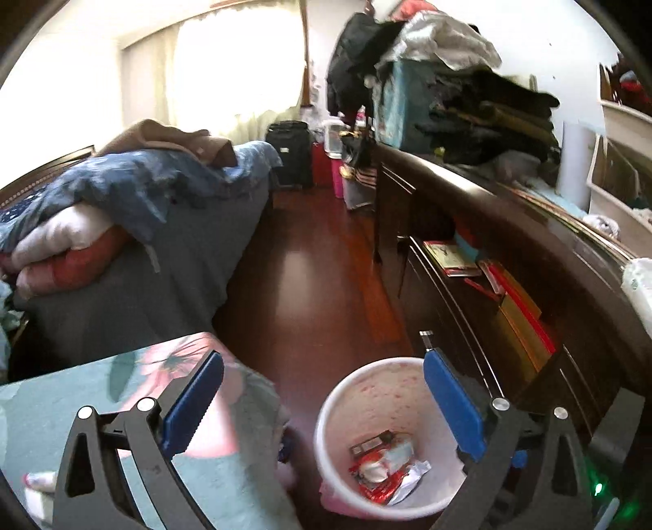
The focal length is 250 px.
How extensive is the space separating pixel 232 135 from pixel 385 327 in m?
2.635

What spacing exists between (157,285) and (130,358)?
0.299 m

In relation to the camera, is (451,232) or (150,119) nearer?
(150,119)

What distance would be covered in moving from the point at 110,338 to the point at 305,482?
599mm

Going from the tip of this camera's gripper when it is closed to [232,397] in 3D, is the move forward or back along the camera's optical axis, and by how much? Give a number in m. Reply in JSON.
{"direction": "forward", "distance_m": 0.107}

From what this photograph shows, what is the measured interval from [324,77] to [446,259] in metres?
2.610

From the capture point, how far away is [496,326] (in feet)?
1.451

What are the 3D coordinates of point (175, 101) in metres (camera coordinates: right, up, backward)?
(-1.739, 2.109, -1.994)

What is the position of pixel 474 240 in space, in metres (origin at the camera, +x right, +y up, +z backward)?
(0.441, 0.113, -0.620)

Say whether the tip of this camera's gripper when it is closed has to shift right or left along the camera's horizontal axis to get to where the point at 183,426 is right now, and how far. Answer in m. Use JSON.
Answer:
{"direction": "left", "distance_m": 0.047}

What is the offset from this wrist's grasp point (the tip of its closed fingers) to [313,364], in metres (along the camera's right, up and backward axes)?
(-0.031, -0.263, -0.712)

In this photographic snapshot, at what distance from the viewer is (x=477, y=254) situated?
24.21 inches

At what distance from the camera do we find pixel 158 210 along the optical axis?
1.350 ft

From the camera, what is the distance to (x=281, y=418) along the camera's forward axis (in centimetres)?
35.1

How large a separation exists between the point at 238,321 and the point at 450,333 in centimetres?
82.3

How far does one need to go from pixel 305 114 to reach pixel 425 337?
2637 mm

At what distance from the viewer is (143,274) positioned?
42.6cm

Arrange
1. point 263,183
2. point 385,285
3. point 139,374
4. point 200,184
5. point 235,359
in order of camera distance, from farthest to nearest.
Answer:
point 263,183 → point 385,285 → point 200,184 → point 235,359 → point 139,374

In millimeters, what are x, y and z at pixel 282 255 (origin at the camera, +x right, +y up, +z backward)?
(-233, 140, -1444)

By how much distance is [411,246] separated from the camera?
30.00 inches

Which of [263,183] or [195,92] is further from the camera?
[195,92]

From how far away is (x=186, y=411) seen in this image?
0.069 metres

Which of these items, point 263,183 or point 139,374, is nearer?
point 139,374

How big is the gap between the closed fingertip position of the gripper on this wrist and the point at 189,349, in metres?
0.197

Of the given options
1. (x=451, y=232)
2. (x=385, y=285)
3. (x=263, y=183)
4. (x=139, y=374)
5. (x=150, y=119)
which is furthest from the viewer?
(x=263, y=183)

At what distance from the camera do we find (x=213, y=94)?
2053 mm

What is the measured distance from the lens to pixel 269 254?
1465 mm
